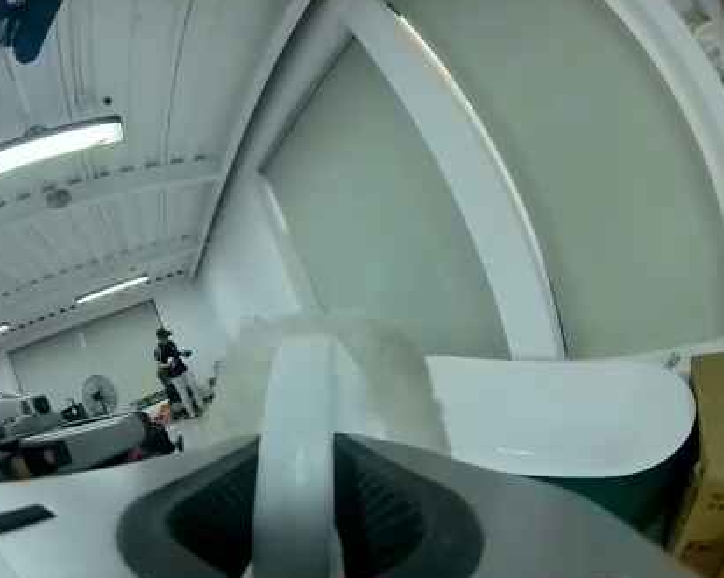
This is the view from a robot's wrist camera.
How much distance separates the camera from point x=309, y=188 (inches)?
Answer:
75.6 inches
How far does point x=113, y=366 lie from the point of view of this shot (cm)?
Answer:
297.9 centimeters
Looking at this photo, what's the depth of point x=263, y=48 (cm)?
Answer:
125.2 centimeters
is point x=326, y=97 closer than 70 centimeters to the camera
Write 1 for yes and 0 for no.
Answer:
0
